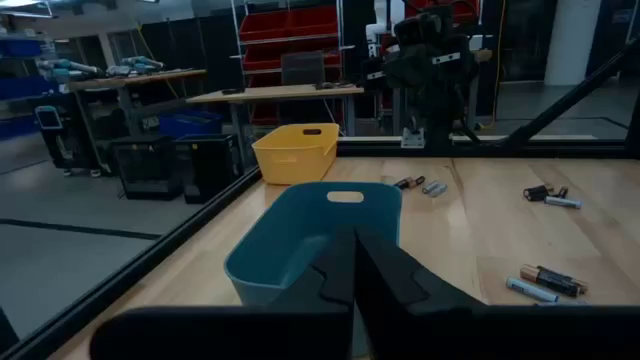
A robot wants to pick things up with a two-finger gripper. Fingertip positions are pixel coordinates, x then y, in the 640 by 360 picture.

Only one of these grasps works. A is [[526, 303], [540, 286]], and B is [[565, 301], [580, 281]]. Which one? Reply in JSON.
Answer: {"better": "B", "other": "misses"}

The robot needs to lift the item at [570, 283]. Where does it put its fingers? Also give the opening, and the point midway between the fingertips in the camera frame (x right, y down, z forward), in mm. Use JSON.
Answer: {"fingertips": [[541, 299], [556, 267]], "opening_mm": 62, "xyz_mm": [230, 101, 324]}

